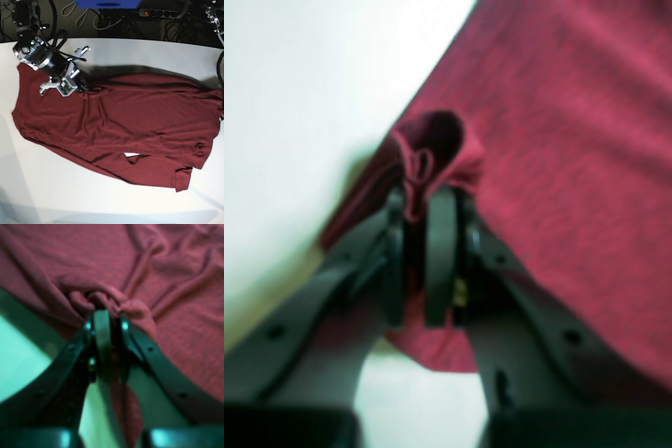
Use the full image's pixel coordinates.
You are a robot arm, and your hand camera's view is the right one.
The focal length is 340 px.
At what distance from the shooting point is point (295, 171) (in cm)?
14.4

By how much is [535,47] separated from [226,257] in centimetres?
16.7

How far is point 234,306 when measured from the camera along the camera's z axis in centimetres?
15.0

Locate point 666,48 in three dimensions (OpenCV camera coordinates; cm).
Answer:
(10.7, -8.6, 17.3)

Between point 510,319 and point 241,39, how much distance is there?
14.2cm

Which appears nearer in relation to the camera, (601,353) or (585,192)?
(601,353)

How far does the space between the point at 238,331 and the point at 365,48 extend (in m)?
0.14

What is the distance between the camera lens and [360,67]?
0.14 meters

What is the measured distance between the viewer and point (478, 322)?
0.306 feet

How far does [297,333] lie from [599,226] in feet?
0.54

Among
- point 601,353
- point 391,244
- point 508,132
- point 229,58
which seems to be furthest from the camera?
point 508,132

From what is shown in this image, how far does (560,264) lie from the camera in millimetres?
180

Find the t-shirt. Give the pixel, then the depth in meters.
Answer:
(611,187), 0.181 meters

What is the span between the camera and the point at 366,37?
0.14 m

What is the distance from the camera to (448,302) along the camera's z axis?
0.10 metres

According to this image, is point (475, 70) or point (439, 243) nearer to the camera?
point (439, 243)

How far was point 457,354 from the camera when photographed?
173 mm

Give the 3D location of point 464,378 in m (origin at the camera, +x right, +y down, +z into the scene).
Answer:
(0.009, 0.089, 0.195)
